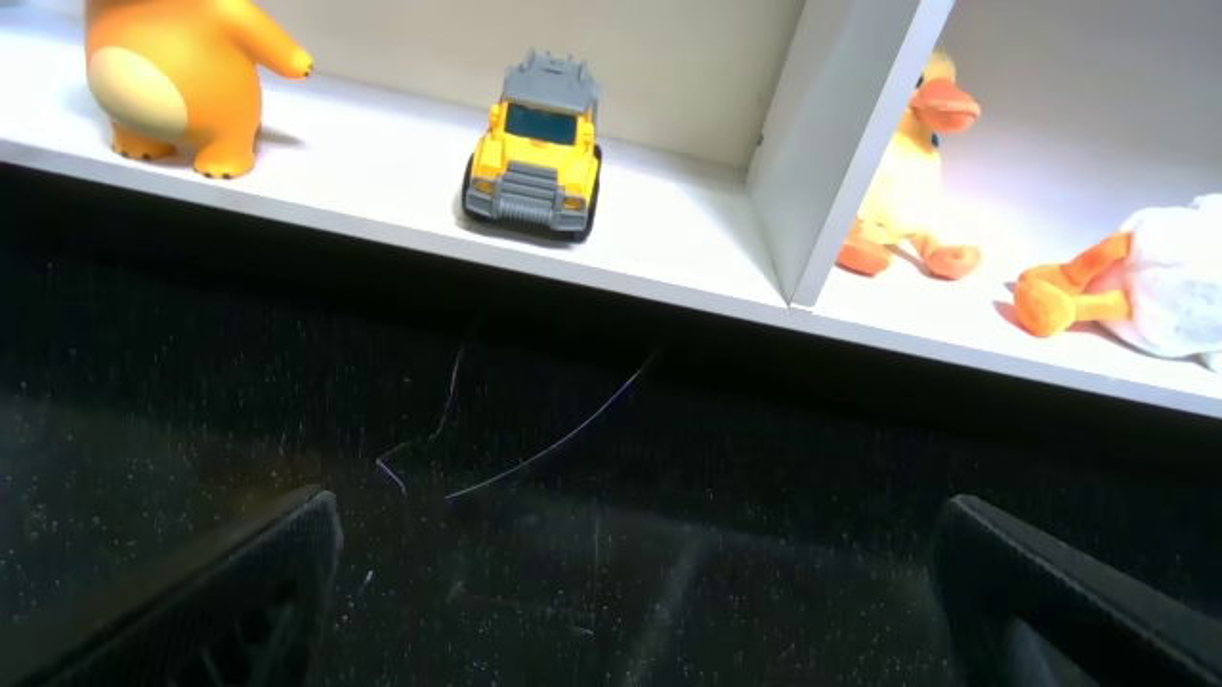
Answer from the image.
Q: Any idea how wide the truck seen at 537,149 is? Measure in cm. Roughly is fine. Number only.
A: 5
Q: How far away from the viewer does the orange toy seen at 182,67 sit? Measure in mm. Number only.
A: 253
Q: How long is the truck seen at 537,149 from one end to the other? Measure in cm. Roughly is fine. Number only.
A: 8
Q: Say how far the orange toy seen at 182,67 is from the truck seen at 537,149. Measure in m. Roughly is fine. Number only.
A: 0.15
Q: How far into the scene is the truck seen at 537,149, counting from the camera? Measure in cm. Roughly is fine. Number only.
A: 28
